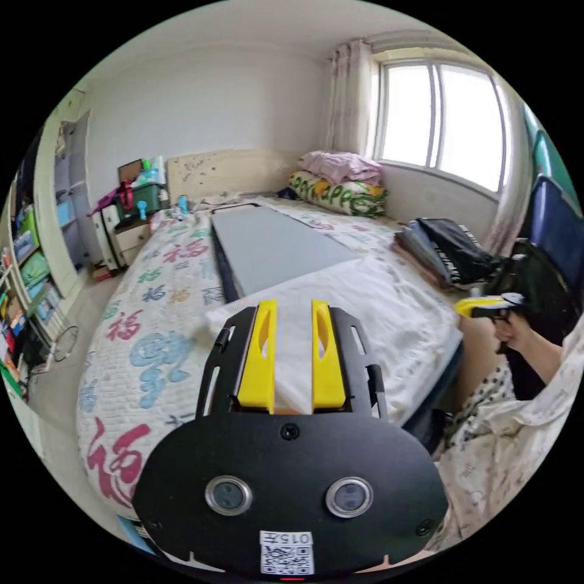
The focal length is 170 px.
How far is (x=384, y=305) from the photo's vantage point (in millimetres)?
512

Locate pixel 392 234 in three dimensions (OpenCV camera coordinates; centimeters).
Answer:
(93.4, -60.2, 139.3)

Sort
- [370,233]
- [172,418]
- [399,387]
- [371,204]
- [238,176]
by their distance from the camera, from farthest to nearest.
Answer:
[238,176], [371,204], [370,233], [399,387], [172,418]

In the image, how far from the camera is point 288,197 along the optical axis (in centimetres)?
244.7

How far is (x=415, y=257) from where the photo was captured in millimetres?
925

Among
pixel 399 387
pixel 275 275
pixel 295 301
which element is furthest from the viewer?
pixel 275 275

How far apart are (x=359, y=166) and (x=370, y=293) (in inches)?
76.72

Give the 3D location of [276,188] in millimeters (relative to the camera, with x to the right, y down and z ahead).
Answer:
(-304, -1937, 2644)

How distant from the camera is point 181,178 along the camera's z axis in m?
1.901

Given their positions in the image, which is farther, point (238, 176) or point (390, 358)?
point (238, 176)

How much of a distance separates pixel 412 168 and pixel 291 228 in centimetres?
184.8

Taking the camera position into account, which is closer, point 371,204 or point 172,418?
point 172,418

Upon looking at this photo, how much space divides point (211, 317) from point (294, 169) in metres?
3.173

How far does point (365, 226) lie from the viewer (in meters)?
1.496

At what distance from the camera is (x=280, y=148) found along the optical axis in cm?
227.8

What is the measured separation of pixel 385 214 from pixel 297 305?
233.1cm

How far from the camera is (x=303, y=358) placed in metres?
0.403

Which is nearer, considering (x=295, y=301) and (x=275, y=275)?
(x=295, y=301)

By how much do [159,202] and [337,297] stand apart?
2.888 meters

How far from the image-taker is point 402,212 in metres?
1.813

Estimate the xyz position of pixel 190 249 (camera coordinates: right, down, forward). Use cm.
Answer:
(-65.7, -31.2, 94.3)

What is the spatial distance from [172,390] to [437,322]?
2.855 feet

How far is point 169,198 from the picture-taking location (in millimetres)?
1960
